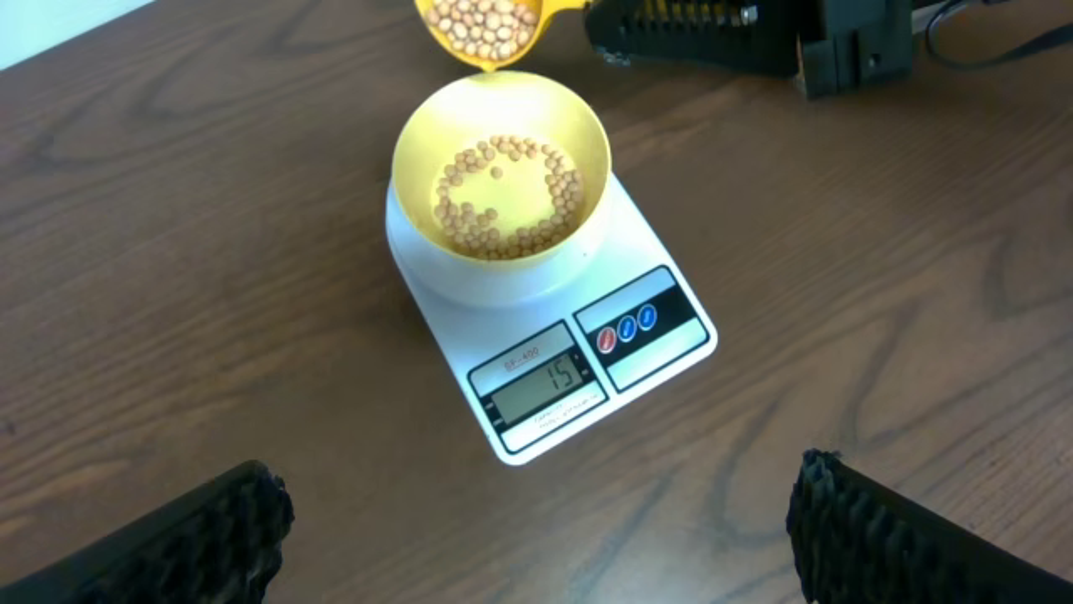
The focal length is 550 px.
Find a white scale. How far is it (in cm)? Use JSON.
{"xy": [557, 353], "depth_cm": 32.7}
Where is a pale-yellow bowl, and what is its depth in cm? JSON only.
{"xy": [505, 101], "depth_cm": 32.8}
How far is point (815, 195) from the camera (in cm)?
37.6
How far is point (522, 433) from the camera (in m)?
0.316
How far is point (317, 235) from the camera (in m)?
0.379
